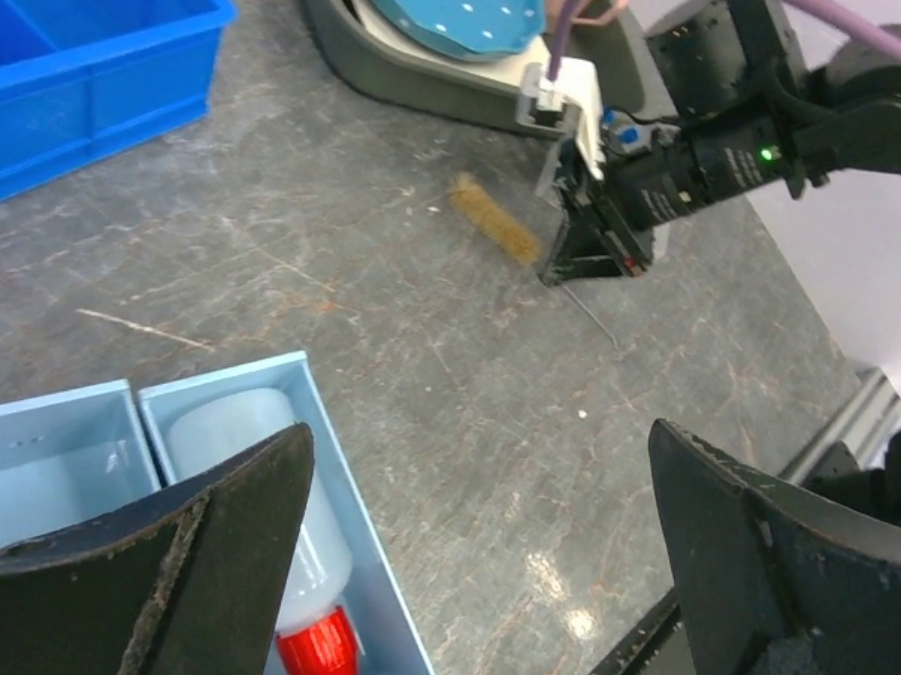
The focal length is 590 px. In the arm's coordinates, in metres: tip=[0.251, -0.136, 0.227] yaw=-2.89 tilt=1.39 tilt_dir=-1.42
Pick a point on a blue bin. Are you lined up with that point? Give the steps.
Blue bin: at (100, 73)
Going straight down, the gripper lands at: (316, 537)
Offset right in the picture ≈ -0.144 m
Offset up in the picture ≈ 0.211 m
Picture right, in the arm's axes = (cos(yaw), sin(yaw)) = (cos(-2.89), sin(-2.89)) = (-0.969, -0.249)
Picture up, in the arm's axes = (-sin(yaw), cos(yaw)) = (0.249, -0.969)
Move = offset right × picture right + offset up × picture up = -0.144 × (-0.969, -0.249) + 0.211 × (0.249, -0.969) = (0.192, -0.169) m
New position = tip + move = (0.251, -0.136) + (0.192, -0.169) = (0.443, -0.305) m
Distance to move = √(0.192² + (-0.169)²) = 0.256 m
Lined up (within 0.02 m)? 0.256 ≥ 0.02, so no
